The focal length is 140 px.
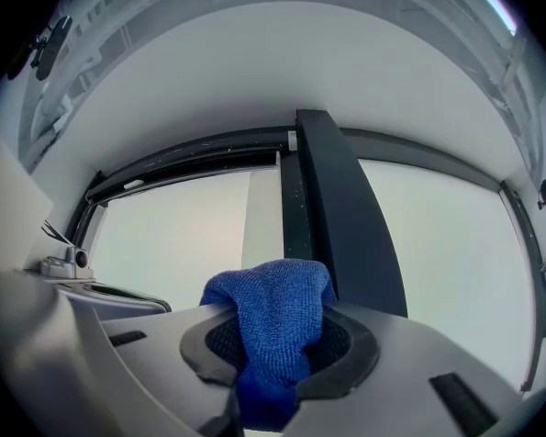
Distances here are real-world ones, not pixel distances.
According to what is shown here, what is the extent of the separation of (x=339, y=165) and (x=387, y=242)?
127mm

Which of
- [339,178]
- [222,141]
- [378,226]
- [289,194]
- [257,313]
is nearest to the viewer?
[257,313]

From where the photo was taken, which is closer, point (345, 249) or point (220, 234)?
point (345, 249)

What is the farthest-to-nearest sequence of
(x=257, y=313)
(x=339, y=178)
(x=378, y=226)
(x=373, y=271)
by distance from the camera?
(x=339, y=178) > (x=378, y=226) > (x=373, y=271) > (x=257, y=313)

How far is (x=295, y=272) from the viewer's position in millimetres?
85

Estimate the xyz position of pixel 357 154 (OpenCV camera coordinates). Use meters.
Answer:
(0.247, -0.192, 0.351)

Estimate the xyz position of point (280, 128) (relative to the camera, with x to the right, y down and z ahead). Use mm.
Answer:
(18, -245, 340)

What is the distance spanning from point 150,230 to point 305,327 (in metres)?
0.428

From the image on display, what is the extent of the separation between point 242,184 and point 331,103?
31.2 cm

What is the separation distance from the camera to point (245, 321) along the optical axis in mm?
66

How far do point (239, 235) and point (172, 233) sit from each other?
17.4cm

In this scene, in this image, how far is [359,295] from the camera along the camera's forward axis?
10.4 cm

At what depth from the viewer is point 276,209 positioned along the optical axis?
294 millimetres

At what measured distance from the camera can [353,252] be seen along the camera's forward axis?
12.4 centimetres

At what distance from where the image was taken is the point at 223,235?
0.278 m

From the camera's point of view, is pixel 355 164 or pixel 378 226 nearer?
pixel 378 226

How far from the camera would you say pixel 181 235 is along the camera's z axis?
0.949 ft

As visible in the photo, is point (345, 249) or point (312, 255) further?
point (312, 255)

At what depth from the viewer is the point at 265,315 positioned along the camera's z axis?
0.219ft

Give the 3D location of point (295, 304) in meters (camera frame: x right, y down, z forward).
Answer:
(0.012, 0.047, 0.068)

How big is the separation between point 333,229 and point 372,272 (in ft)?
0.193

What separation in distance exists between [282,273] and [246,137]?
0.273 meters

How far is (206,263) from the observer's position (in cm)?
25.2
